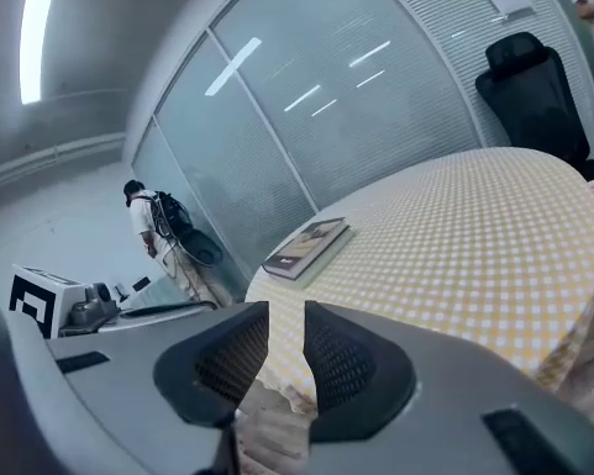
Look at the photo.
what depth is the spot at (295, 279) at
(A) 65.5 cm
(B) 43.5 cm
(B) 43.5 cm
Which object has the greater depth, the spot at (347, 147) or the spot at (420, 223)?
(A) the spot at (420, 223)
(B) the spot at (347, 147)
(B) the spot at (347, 147)
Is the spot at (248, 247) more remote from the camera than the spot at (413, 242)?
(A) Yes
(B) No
(A) Yes
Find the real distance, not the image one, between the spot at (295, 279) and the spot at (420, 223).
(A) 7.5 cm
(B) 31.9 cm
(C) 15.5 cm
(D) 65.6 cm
(B) 31.9 cm
